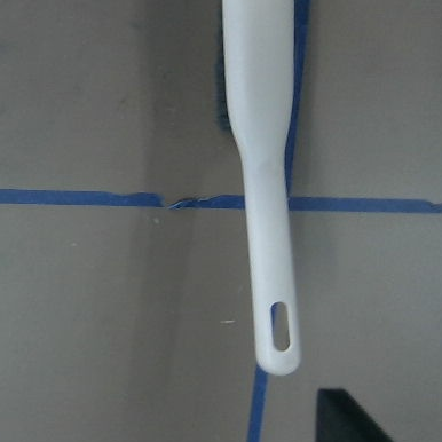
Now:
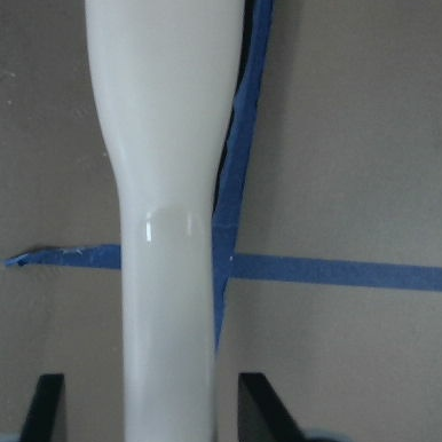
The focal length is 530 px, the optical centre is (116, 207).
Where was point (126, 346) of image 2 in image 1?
[250, 224]
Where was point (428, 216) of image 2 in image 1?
[395, 171]
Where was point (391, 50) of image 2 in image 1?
[365, 85]
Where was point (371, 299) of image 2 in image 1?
[367, 219]
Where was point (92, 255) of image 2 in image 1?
[213, 201]
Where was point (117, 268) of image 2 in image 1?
[227, 208]
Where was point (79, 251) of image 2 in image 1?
[207, 199]
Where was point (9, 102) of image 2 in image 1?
[172, 123]
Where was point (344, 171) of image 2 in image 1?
[346, 148]
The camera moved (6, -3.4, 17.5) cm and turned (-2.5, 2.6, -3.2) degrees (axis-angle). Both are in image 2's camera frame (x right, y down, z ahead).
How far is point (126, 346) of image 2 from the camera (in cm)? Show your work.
Match in image 1: (250, 224)
Lens distortion: small
Without the rotation = (250, 224) rotated by (2.5, -2.6, 3.2) degrees = (224, 208)
Shift in y = 208 - 346 = -138 px
Pixels from centre = 208 - 207 = 1 px
Depth = (focal length · move down - pixels from centre · move ahead) / shift = (530 · (-3.4) - 1 · 17.5) / (-138) = (-1802 - 17.5) / (-138) = -1819.5 / (-138) = 13.2 cm
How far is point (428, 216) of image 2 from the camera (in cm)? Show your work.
Match in image 1: (395, 171)
Lens distortion: small
Without the rotation = (395, 171) rotated by (2.5, -2.6, 3.2) degrees = (368, 163)
Shift in x = 368 - 428 = -60 px
Pixels from centre = 368 - 116 = 252 px
Depth = (focal length · move right - pixels from centre · move ahead) / shift = (530 · 6 - 252 · 17.5) / (-60) = (3180 - 4410) / (-60) = -1230 / (-60) = 20.5 cm
